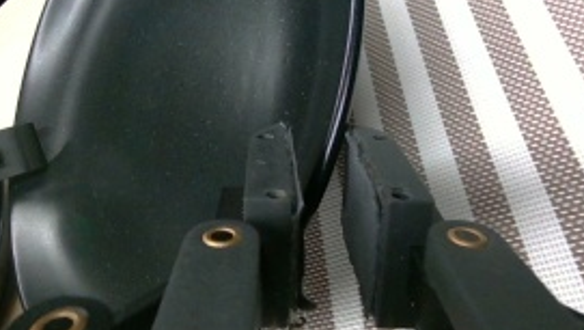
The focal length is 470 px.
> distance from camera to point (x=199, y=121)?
~180 mm
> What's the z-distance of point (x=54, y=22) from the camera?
~237 mm
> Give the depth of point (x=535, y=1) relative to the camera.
~165 mm
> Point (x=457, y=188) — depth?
~160 mm
